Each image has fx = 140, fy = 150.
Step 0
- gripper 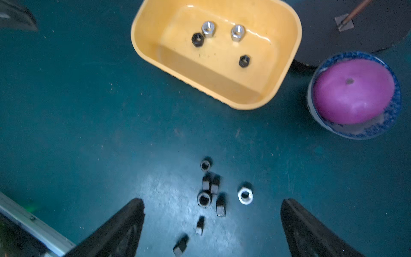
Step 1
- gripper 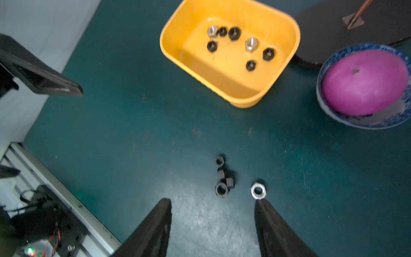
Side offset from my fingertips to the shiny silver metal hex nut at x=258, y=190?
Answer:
Probably 8.6 cm to the right.
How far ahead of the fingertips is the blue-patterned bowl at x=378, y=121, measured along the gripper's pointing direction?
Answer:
11.9 cm.
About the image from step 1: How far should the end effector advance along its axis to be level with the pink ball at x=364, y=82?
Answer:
12.6 cm ahead.
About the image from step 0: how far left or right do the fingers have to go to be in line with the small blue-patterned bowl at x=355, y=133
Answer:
Just about 20.7 cm to the right.
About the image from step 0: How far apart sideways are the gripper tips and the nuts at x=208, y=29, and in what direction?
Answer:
Estimate: 0.4 cm to the left.
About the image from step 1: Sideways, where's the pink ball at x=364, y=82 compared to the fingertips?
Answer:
Around 19.7 cm to the right.
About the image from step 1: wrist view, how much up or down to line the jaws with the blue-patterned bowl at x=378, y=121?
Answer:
It's 0.5 cm up.
